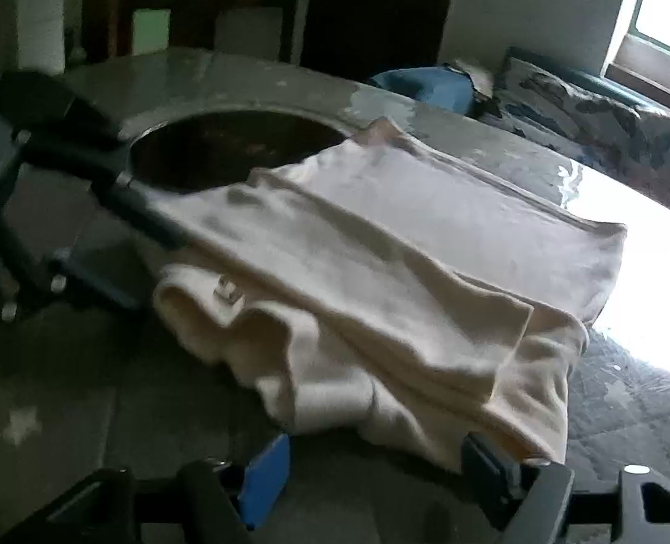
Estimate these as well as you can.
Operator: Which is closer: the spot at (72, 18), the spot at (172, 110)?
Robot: spot at (172, 110)
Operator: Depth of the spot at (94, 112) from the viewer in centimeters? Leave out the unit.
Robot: 21.4
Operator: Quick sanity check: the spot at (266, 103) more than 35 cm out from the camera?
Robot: yes
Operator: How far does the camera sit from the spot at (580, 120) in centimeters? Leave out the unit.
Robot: 153.8
